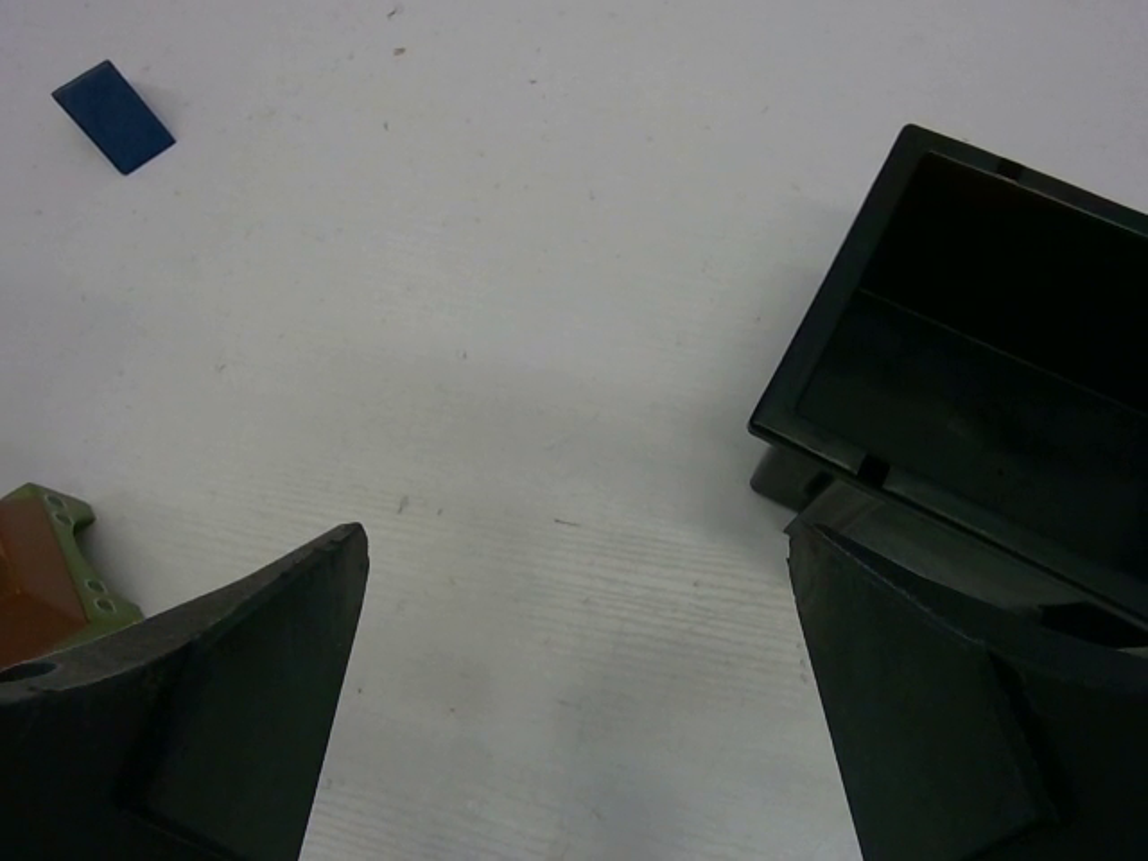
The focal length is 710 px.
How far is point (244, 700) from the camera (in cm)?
9.5
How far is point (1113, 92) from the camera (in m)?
0.305
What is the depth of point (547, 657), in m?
0.241
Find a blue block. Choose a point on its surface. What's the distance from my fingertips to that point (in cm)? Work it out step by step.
Where the fingertips would meet: pixel (581, 526), depth ≈ 14.9 cm
Blue block: pixel (97, 99), depth ≈ 31.8 cm
Forward = object depth - fingertip depth = 31.8 - 14.9 = 16.9 cm
Right of the fingertips ≈ -22.2 cm
Down from the fingertips ≈ -17.4 cm
Distance = √(forward² + right² + down²) = √(16.9² + (-22.2)² + (-17.4)²) = 32.9 cm
